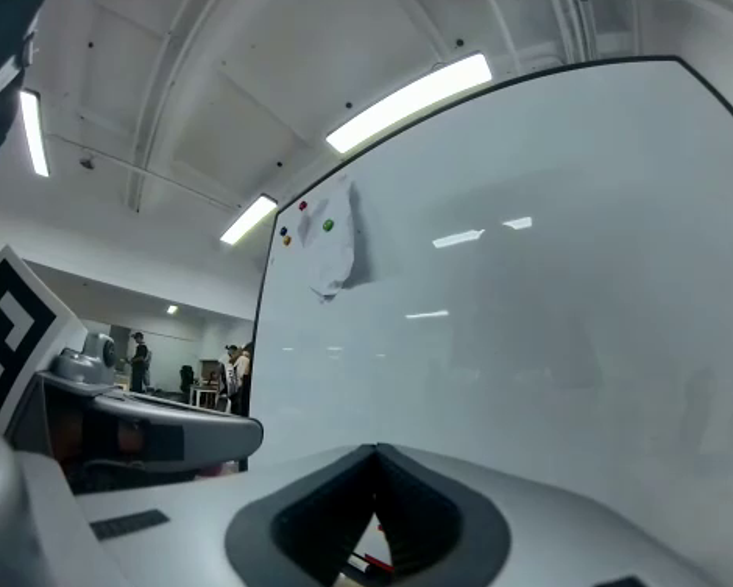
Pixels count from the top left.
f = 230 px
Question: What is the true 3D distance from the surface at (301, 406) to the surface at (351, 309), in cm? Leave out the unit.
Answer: 23.8

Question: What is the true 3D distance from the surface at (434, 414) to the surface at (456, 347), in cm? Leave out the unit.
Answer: 9.7

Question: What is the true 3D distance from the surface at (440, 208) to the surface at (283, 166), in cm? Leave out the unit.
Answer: 282.3

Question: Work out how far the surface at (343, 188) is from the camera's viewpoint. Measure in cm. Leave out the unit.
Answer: 55.1

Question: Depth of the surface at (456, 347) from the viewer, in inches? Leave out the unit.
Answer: 11.7

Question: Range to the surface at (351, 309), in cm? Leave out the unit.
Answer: 44.5

